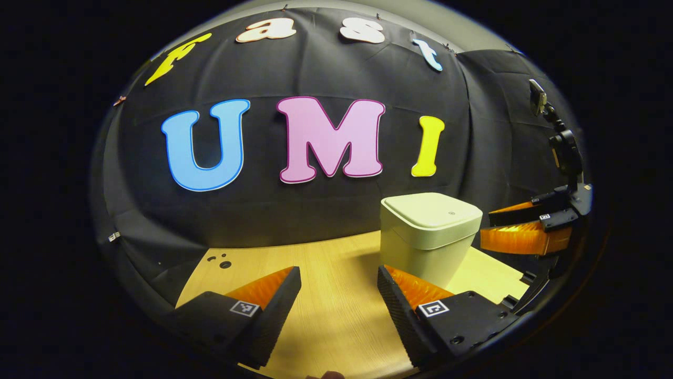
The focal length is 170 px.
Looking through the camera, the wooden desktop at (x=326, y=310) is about 32.9 centimetres away.
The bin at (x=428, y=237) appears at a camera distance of 24.2 centimetres.
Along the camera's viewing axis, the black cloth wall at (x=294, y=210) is 56.2 centimetres out.
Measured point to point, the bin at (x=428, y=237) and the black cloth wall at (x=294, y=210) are 43.8 centimetres apart.
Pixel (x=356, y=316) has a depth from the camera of 30.7 centimetres.
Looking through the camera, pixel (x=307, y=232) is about 62.0 centimetres away.
